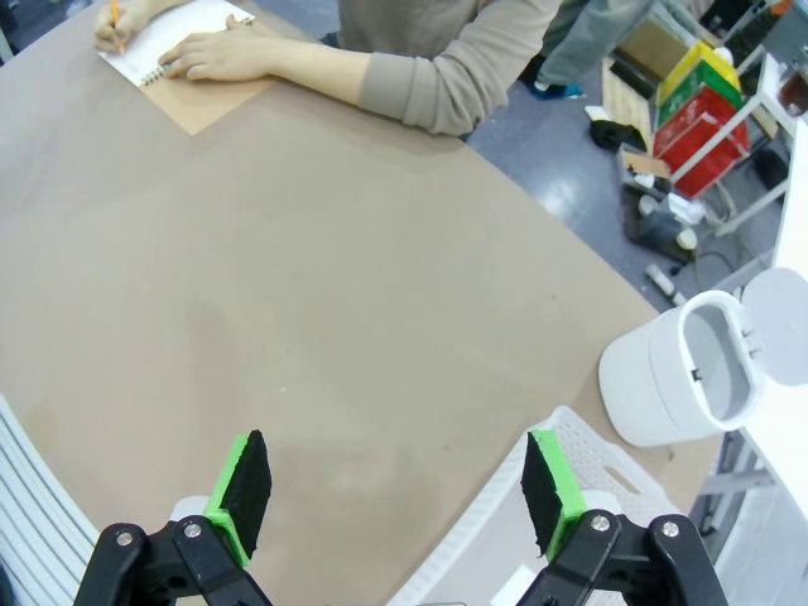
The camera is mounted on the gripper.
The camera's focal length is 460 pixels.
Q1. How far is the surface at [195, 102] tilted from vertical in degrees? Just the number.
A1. 90

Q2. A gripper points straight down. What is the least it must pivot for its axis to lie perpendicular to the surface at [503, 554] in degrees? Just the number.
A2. 0

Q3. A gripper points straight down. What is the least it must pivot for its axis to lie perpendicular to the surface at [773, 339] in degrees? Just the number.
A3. 84

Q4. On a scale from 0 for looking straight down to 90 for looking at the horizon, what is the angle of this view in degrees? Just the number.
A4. 24

